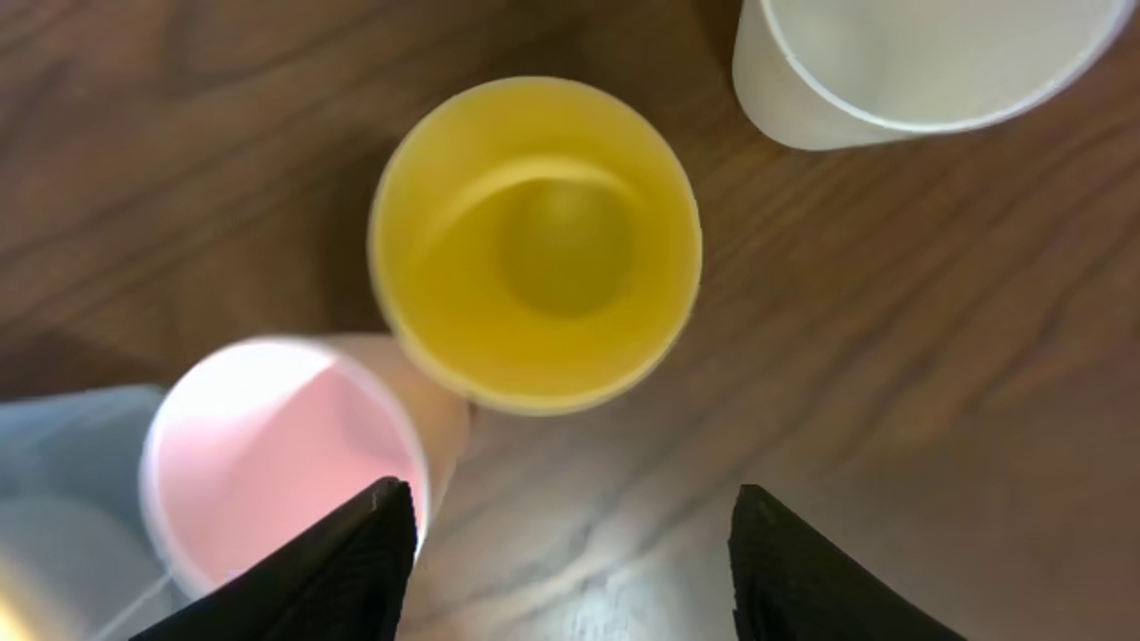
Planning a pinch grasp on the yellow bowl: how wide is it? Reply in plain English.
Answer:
roughly 3.2 in
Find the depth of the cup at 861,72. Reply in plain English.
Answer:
Estimated at 7.8 in.
